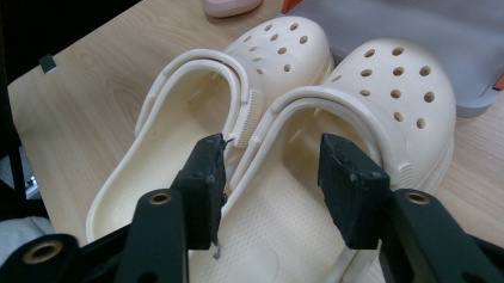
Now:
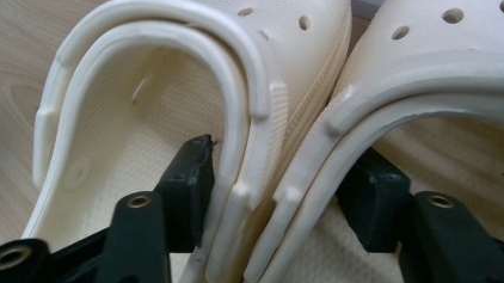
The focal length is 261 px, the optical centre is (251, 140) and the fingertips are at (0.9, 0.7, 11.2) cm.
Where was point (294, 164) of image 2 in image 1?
[258, 127]
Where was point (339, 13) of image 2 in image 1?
[314, 65]
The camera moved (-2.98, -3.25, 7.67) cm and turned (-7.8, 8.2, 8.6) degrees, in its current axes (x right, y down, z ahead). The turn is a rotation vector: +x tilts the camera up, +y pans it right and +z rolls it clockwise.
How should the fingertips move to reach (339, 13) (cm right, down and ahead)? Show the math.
Same point in image 1: (314, 65)
Lens distortion: small
Without the rotation = (314, 65) rotated by (7.8, -8.2, -8.6) degrees = (263, 21)
Parallax in x = 263 − 339 = -76 px
Pixels from centre = 263 − 251 = 12 px
Depth = (focal length × move right − pixels from centre × move ahead) / parallax = (261 × (-2.98) − 12 × 7.67) / (-76) = (-777.78 − 92.04) / (-76) = -869.82 / (-76) = 11.4 cm
Right of the camera = (x − centre x) × depth / focal length = (339 − 251) × 11.4 / 261 = 3.8 cm
Down from the camera = (y − centre y) × depth / focal length = (13 − 140) × 11.4 / 261 = -5.5 cm
Offset = (right, down, depth) − fingertips = (3.8, -5.5, 11.4) − (0.9, 0.7, 11.2) = (2.9, -6.2, 0.2) cm
Would the fingertips close on that exact spot? no
